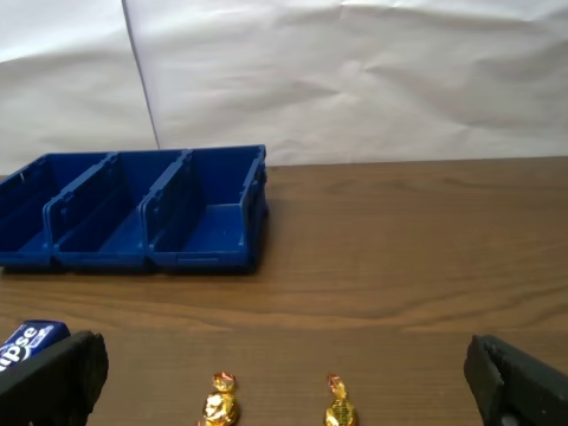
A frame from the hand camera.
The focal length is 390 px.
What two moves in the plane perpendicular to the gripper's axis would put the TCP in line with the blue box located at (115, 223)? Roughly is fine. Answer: Left: 0.21 m, down: 0.15 m.
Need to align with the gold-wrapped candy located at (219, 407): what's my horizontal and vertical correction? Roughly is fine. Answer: Left: 0.05 m, down: 0.15 m.
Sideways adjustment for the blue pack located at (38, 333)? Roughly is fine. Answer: Left: 0.20 m.
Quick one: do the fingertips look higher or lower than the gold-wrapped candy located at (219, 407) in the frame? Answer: Higher.
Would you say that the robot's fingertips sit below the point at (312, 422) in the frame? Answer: No.
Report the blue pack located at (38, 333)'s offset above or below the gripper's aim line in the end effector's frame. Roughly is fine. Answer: Down: 0.15 m.
